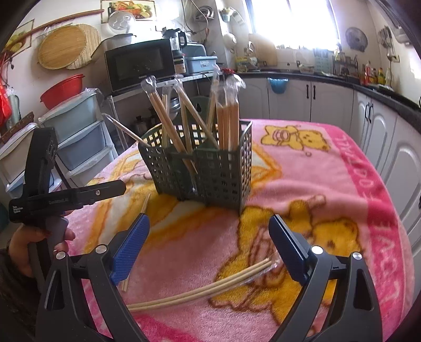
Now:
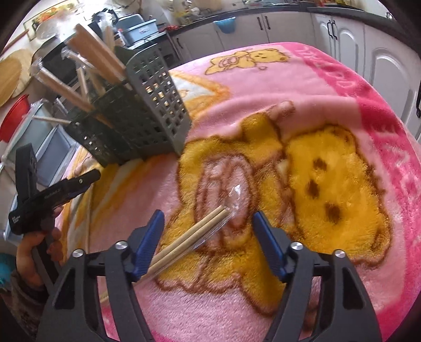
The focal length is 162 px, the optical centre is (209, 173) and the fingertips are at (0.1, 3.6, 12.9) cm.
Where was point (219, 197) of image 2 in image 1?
[267, 253]
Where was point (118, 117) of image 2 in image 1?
[207, 170]
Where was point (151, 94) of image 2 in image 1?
[242, 166]
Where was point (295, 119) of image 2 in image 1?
[324, 210]
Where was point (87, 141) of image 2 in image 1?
[153, 167]
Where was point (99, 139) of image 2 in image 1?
[170, 173]
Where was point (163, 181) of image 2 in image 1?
[225, 231]
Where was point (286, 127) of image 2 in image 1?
[317, 215]
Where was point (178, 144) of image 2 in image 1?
[241, 206]
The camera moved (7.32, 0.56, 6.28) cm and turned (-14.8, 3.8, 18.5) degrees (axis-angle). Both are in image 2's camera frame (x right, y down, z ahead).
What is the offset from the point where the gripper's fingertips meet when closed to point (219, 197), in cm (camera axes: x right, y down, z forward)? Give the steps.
Same point in image 1: (267, 253)
Lens distortion: too large to triangulate
Depth by eye ~ 13.7 cm
Right of the camera = (x - centre x) * depth / focal length = (219 - 209) * 13.7 / 162 = 0.8 cm
Down from the camera = (y - centre y) * depth / focal length = (197 - 173) * 13.7 / 162 = 2.0 cm
From the fingertips = (right, down, depth) - fingertips = (0.8, 2.0, 13.7) - (0.1, 3.6, 12.9) = (0.7, -1.6, 0.8) cm
Between the fingers? maybe
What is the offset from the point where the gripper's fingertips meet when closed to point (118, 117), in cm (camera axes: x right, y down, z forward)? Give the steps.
Same point in image 1: (207, 170)
Lens distortion: too large to triangulate
Depth by eye ~ 15.1 cm
Right of the camera ~ -10.0 cm
Down from the camera ~ -6.1 cm
From the fingertips = (right, down, depth) - fingertips = (-10.0, -6.1, 15.1) - (0.1, 3.6, 12.9) = (-10.1, -9.7, 2.2) cm
Between the fingers? no
